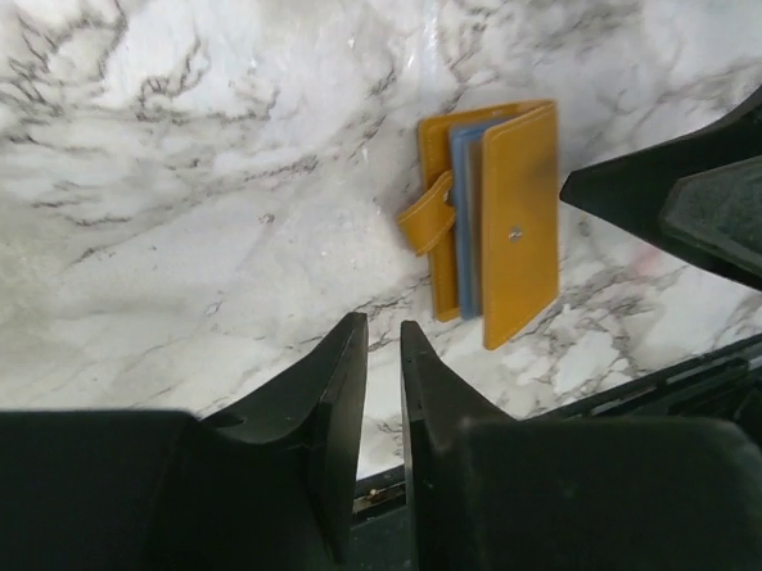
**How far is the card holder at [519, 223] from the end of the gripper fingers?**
Distance is 4.4 inches.

